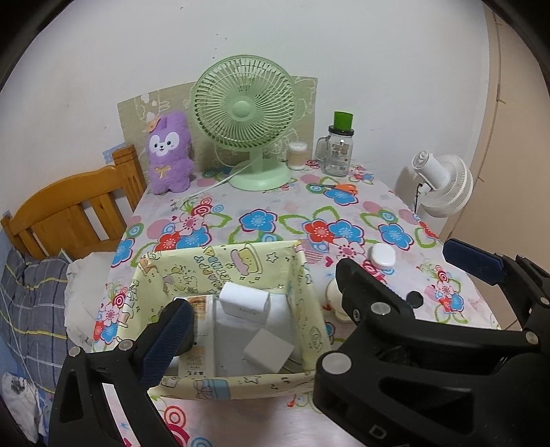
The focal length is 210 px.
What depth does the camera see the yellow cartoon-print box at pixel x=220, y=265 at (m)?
It's about 0.246 metres away.
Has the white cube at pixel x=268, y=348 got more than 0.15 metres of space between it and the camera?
Yes
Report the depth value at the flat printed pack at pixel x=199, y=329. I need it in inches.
Depth: 8.9 inches.
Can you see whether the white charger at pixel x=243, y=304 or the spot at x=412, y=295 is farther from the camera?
I'd go with the spot at x=412, y=295.
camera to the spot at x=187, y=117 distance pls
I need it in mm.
It's 485 millimetres away.
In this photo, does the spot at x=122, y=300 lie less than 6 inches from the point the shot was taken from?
No
